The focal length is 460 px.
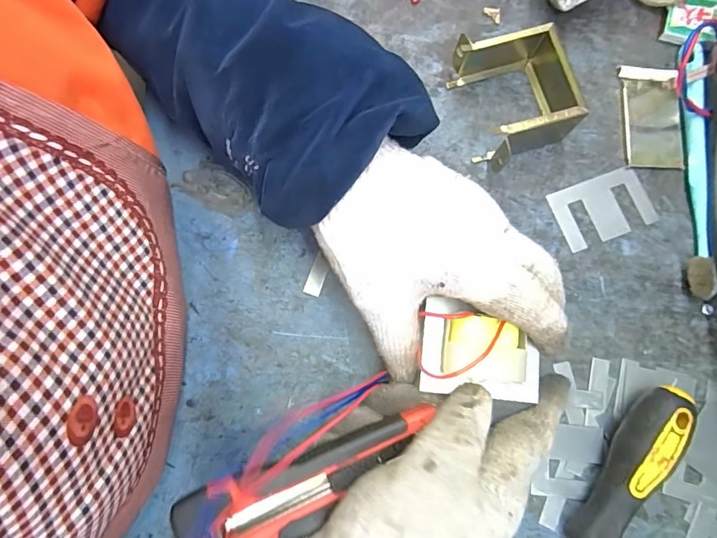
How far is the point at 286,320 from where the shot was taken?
1.019 ft

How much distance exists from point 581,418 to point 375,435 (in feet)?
0.478

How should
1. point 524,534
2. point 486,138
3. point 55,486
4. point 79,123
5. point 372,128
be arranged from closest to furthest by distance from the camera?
point 55,486 < point 79,123 < point 372,128 < point 524,534 < point 486,138

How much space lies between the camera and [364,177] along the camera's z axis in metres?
0.239

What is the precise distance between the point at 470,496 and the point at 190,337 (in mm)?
197

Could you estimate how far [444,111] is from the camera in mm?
342

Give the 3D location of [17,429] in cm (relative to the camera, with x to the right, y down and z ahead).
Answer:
(-10.3, 4.8, 13.7)

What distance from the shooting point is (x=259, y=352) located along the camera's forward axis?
0.305 meters

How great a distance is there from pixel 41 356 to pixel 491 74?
12.95 inches

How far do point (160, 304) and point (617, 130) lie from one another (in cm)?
32.7

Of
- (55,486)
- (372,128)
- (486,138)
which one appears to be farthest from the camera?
(486,138)

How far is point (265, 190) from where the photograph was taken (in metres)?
0.241

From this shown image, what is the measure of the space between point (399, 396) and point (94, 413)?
152 millimetres

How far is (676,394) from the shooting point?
279 mm

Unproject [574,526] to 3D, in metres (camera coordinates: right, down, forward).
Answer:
(0.126, 0.150, 0.275)

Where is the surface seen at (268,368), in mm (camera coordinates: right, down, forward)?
(-59, 65, 303)

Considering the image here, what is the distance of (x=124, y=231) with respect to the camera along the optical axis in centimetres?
21.3

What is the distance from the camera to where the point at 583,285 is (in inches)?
12.56

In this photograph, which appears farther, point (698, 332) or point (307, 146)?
point (698, 332)

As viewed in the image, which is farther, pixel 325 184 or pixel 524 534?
pixel 524 534

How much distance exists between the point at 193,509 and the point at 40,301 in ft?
0.410

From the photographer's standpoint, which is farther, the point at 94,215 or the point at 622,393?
the point at 622,393

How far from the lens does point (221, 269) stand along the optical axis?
31.5 cm
